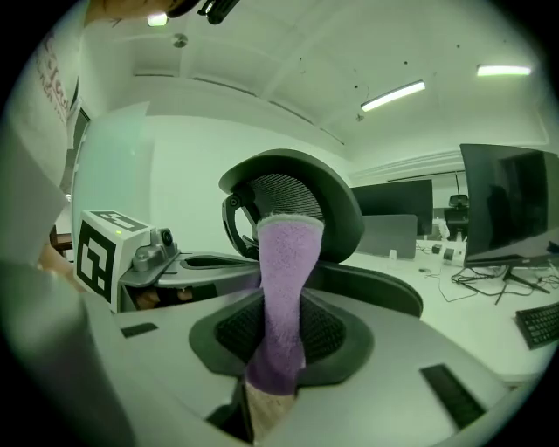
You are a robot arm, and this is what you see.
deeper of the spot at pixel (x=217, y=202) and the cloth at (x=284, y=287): The spot at pixel (x=217, y=202).
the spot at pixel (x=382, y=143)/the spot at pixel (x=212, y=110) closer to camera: The spot at pixel (x=212, y=110).
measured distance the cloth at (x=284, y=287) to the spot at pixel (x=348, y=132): 4.35 m.
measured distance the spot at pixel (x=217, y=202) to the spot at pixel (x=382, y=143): 3.86 m.
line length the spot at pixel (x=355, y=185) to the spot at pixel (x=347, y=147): 1.20 m.
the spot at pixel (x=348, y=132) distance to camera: 3.04 m.
